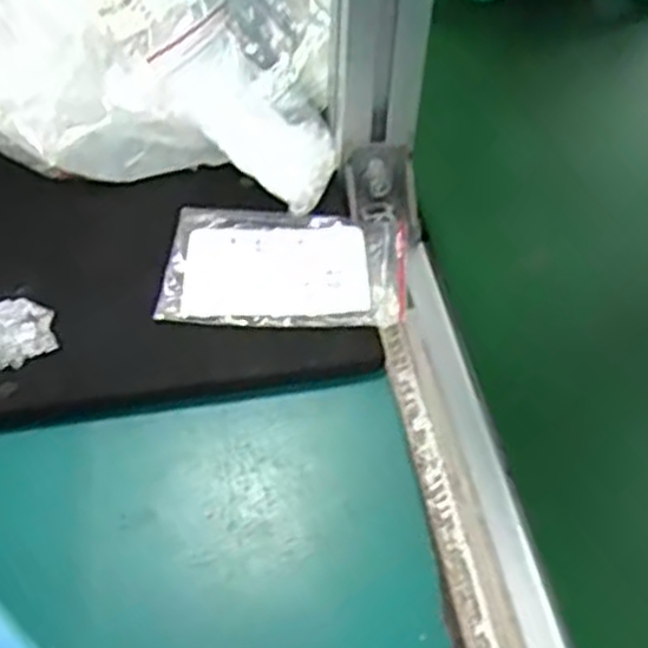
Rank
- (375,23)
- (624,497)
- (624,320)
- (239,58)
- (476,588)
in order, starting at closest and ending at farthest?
(476,588) < (375,23) < (239,58) < (624,320) < (624,497)

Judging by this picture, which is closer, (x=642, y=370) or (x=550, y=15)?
(x=642, y=370)

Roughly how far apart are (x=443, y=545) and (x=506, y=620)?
38 mm

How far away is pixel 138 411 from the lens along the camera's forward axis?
38.6 cm

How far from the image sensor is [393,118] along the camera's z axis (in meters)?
0.455

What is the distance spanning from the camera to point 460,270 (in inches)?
18.70

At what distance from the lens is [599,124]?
58.1 cm

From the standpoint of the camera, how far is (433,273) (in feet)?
1.526

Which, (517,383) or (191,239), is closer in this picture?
(191,239)

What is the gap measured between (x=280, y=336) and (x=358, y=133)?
0.124 meters

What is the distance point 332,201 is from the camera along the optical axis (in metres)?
0.473

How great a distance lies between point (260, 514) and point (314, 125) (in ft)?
0.756

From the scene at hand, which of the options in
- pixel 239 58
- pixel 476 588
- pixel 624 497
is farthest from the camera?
pixel 624 497

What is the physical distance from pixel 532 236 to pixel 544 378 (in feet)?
0.302

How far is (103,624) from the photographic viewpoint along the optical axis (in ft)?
1.081

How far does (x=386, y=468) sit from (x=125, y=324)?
0.143 metres

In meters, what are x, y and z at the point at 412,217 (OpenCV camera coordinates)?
(0.048, -0.058, 0.473)

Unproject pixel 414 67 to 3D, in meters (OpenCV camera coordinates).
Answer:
(0.046, -0.128, 0.438)

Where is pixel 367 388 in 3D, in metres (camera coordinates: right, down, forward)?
(0.020, 0.030, 0.400)

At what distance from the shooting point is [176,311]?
1.375 ft

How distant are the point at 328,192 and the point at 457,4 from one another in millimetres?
240

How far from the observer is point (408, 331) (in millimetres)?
423
